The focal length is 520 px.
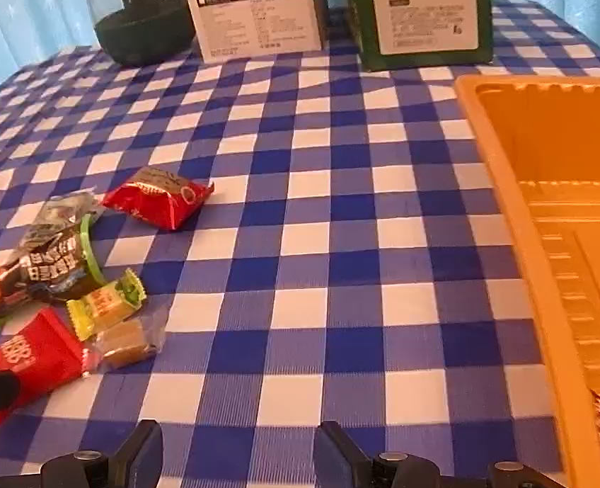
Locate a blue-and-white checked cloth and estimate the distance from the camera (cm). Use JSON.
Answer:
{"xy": [310, 256], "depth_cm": 29.6}

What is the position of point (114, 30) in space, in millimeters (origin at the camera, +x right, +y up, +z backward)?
(-209, 257, -563)

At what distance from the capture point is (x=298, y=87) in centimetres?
46.4

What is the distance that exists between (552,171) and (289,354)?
0.207 m

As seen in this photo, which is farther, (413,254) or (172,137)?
(172,137)

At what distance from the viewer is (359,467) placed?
96 mm

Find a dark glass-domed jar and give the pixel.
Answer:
[137, 4]

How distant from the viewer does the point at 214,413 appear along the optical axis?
0.226 meters

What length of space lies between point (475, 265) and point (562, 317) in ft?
0.367

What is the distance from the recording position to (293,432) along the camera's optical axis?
21.4 centimetres

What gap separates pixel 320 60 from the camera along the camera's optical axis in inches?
20.15

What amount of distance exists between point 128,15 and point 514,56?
1.438ft

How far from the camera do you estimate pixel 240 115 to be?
0.435 metres

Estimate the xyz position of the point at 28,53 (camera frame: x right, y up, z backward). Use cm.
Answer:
(-57.1, 43.2, -99.6)

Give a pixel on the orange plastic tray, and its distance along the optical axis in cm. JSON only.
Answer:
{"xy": [523, 213], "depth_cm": 20.5}

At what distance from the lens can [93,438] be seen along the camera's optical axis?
0.727 ft

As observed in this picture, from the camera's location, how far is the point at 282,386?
233mm

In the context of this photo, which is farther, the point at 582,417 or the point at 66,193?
the point at 66,193

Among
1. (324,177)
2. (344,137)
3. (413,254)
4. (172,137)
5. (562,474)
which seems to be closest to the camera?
(562,474)

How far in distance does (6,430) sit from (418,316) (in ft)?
0.711
